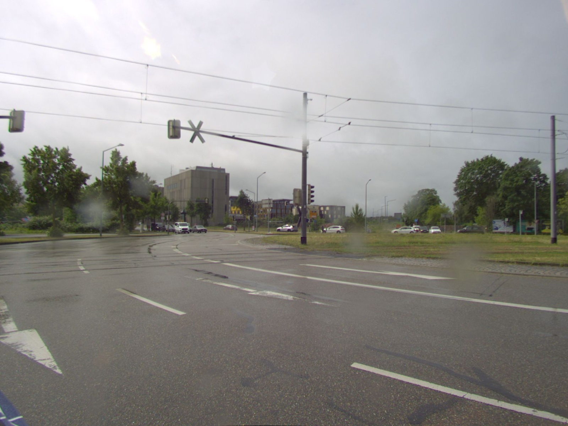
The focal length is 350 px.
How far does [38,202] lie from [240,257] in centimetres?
2794

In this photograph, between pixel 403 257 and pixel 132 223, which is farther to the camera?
pixel 132 223

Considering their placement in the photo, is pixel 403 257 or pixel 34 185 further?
pixel 34 185

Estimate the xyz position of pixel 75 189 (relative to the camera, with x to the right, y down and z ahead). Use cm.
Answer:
(-2073, -226, 3423)

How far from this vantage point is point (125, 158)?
43.3 meters

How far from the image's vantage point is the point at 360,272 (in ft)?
33.6

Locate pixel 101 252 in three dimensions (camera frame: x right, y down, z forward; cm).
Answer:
(-967, 201, 1831)

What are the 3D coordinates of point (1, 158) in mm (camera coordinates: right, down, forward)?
(-20065, -3788, 24196)

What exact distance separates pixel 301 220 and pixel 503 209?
72.7 m

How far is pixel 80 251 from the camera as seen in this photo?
62.7ft

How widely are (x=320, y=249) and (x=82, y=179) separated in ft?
89.8

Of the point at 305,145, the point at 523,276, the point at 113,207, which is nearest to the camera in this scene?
the point at 523,276

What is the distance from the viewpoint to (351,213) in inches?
3130

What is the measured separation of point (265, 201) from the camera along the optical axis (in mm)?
50561

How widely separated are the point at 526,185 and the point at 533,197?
9.46ft

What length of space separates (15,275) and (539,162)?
88.5 meters

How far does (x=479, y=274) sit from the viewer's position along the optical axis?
33.1 ft

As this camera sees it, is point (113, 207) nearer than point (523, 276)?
No

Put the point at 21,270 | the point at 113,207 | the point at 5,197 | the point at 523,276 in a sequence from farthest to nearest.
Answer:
the point at 113,207 → the point at 5,197 → the point at 21,270 → the point at 523,276

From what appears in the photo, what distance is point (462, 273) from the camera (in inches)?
412

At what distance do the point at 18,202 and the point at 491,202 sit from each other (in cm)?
8479

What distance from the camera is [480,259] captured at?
12.4m

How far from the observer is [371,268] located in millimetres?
11283
